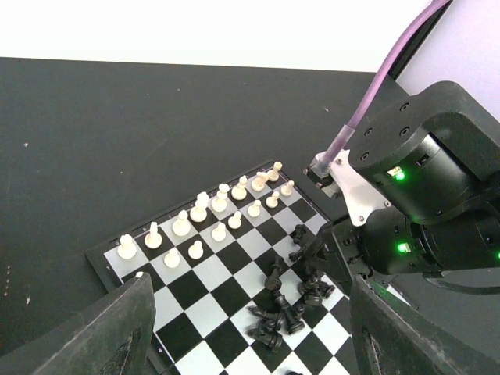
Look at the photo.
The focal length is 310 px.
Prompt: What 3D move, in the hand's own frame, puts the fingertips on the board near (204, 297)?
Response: In the gripper's own frame, the offset from the fingertips to the board near (204, 297) is 2.0 in to the left, 6.3 in down and 6.3 in forward.

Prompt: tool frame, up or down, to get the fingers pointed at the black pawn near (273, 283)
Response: In the gripper's frame, the vertical direction toward the black pawn near (273, 283) is down.

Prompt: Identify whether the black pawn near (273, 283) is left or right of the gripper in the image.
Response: In the photo, the black pawn near (273, 283) is found to the right of the gripper.

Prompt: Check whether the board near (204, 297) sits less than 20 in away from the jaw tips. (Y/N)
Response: Y

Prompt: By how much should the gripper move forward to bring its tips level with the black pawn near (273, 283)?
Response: Along where the gripper points, the separation between its tips and the black pawn near (273, 283) is 7.0 in.

